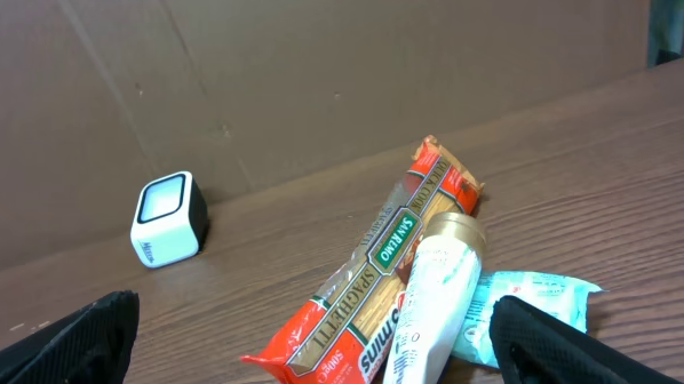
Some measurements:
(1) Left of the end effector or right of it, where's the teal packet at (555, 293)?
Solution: right
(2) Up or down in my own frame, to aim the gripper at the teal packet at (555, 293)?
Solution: down
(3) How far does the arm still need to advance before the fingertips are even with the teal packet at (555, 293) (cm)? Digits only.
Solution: 12
